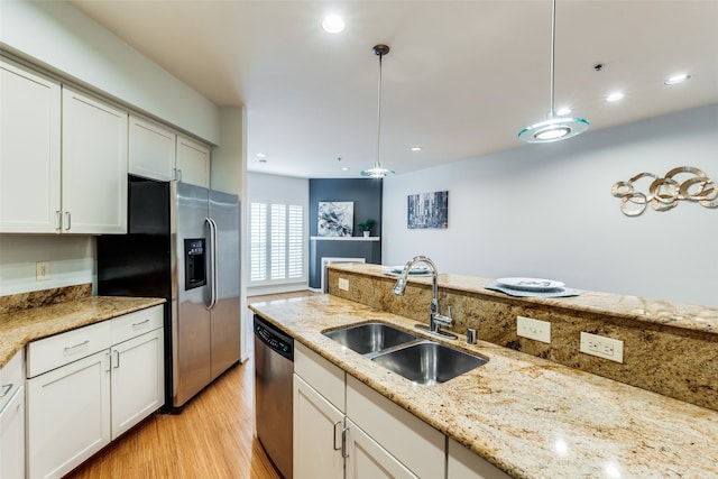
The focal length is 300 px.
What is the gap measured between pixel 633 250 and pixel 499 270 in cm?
171

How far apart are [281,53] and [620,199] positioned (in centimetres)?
408

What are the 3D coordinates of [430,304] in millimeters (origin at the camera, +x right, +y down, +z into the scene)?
(386, 352, 1646)

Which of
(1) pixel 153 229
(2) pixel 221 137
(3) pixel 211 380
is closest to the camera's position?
(1) pixel 153 229

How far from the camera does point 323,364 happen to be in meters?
1.32

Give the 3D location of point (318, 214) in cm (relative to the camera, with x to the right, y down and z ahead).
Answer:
(-97, -58, 720)

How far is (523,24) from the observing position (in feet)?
6.38

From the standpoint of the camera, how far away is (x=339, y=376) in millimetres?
1222

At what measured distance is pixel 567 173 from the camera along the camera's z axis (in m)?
4.14

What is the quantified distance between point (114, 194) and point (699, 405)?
3202mm

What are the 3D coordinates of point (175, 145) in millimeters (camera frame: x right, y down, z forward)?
(-1680, -863, 2783)

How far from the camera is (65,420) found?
1.64m

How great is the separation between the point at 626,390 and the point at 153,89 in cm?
334

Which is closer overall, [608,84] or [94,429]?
[94,429]

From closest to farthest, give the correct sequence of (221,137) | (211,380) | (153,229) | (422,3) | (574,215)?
(422,3) < (153,229) < (211,380) < (221,137) < (574,215)

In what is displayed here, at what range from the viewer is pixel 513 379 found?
3.45ft

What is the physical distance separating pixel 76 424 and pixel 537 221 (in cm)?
518

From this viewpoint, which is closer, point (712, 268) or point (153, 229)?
point (153, 229)

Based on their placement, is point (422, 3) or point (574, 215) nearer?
point (422, 3)

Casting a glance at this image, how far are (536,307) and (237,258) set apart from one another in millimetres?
2702

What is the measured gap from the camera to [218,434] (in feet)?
7.04

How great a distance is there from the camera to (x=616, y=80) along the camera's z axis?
259 cm

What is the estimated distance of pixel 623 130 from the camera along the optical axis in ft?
11.9
